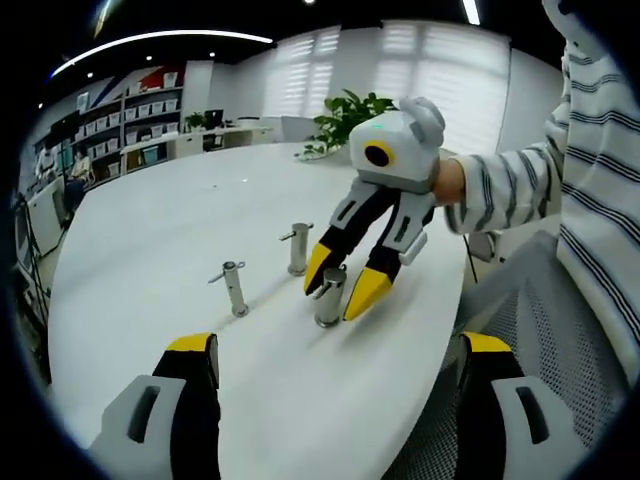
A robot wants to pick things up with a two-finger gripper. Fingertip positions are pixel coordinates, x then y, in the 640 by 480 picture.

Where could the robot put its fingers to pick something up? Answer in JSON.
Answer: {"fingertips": [[218, 284], [245, 300]]}

